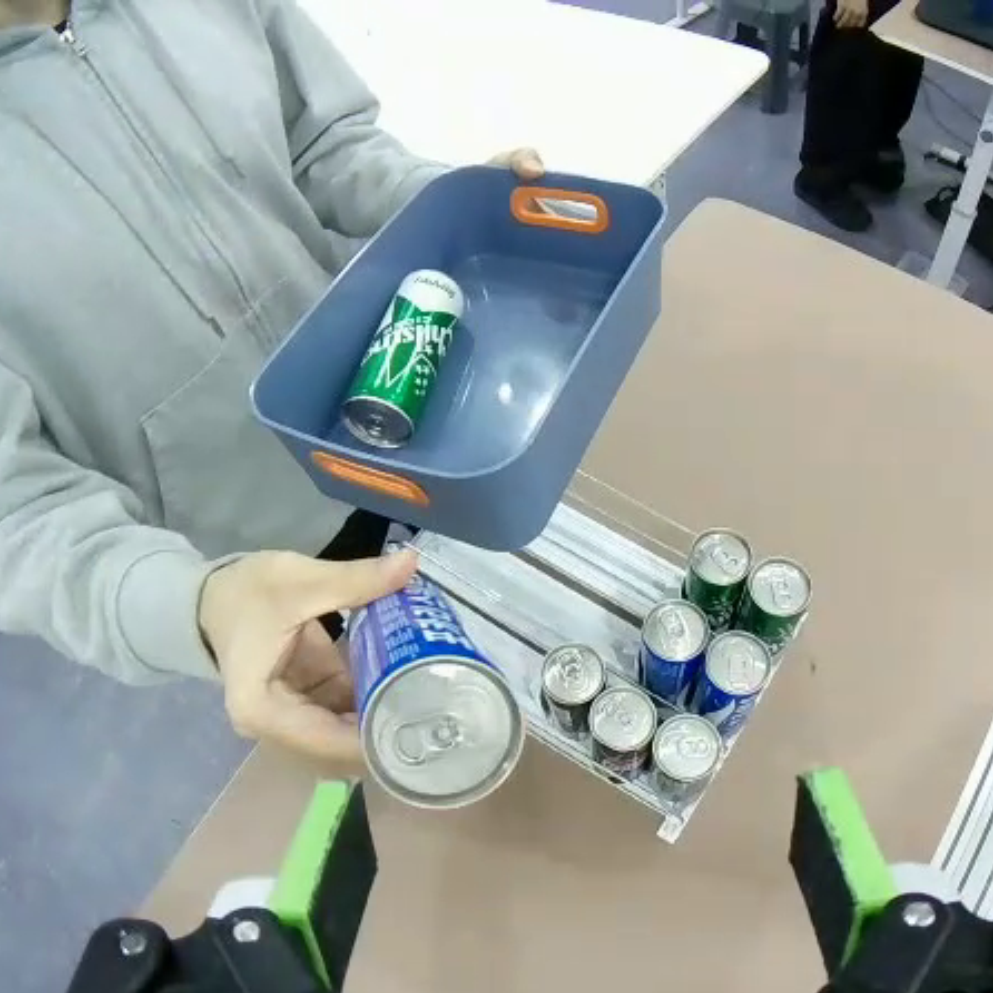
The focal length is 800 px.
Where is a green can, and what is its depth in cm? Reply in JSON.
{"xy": [406, 359], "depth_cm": 55.3}
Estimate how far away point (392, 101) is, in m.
1.233
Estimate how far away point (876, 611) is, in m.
0.764
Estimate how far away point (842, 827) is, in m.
0.124
